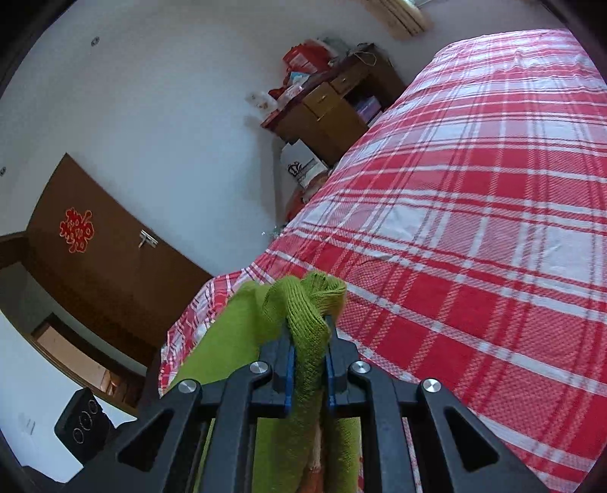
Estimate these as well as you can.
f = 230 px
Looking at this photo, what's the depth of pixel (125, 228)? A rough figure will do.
124 cm
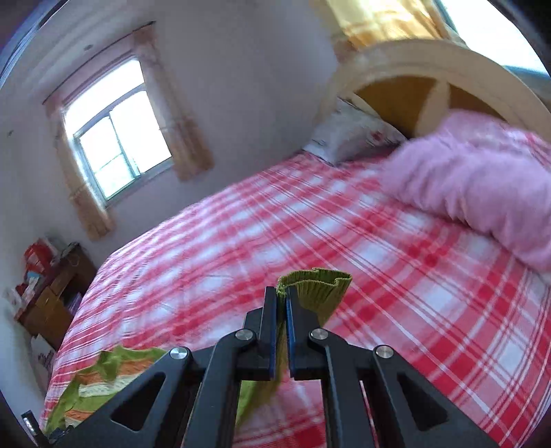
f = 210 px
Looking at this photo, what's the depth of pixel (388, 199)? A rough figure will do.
54 cm
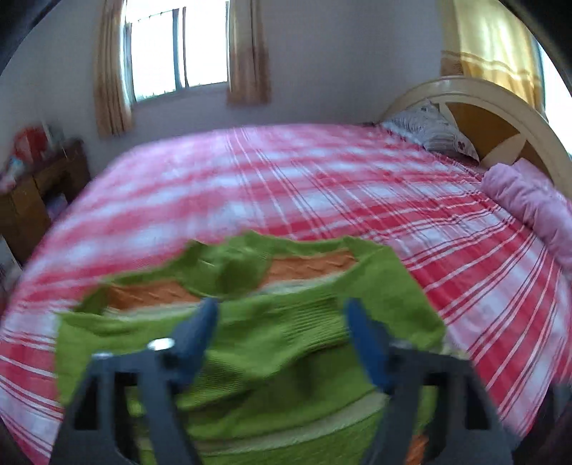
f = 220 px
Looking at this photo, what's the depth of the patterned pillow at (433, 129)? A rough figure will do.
84 cm
